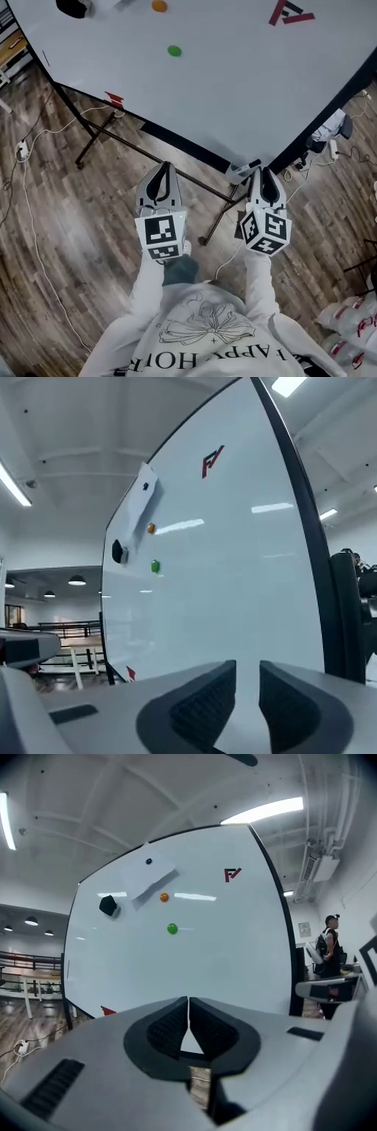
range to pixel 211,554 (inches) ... 10.2
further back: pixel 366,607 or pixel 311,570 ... pixel 311,570
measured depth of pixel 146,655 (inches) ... 17.1
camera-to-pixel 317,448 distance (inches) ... 71.5
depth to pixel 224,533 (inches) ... 9.5
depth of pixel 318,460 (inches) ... 81.9
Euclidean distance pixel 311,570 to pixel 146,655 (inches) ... 18.4
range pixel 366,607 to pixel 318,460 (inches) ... 141.5
